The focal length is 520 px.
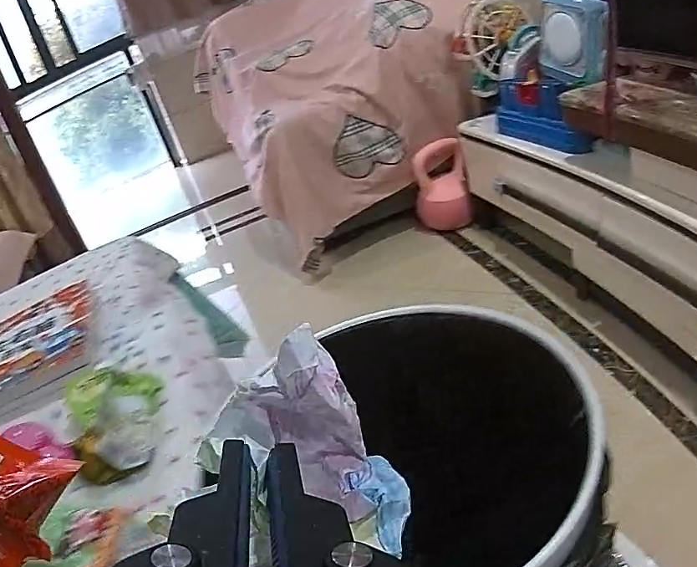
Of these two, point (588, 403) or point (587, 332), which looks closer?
point (588, 403)

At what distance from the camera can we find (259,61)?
5.358 ft

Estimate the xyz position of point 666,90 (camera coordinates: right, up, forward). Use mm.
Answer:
(615, 365, 788)

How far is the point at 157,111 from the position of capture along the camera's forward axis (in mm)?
3381

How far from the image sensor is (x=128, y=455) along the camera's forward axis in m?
0.29

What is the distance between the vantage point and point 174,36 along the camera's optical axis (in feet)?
10.23

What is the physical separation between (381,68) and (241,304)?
793 millimetres

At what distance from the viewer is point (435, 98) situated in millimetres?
1395

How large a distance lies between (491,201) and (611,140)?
1.786 ft

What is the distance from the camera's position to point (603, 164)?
90.7cm

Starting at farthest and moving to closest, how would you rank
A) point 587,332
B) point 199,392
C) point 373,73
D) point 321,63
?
1. point 321,63
2. point 373,73
3. point 587,332
4. point 199,392

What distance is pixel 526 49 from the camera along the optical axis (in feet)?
3.74

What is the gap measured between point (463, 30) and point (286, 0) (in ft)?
3.03

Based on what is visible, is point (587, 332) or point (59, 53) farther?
point (59, 53)

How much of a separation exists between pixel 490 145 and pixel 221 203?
157.7 centimetres

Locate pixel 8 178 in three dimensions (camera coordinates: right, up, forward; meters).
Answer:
(-1.483, 0.504, 1.897)

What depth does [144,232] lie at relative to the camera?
8.301 feet

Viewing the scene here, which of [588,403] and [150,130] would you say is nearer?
[588,403]

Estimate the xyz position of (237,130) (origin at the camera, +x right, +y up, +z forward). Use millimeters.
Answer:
(-402, 582, 1858)

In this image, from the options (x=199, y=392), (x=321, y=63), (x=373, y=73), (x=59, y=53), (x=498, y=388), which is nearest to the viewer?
(x=498, y=388)

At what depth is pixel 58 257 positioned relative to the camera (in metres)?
2.13

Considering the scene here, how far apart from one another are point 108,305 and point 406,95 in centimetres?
112.1

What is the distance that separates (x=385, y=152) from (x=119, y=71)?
109.39 inches
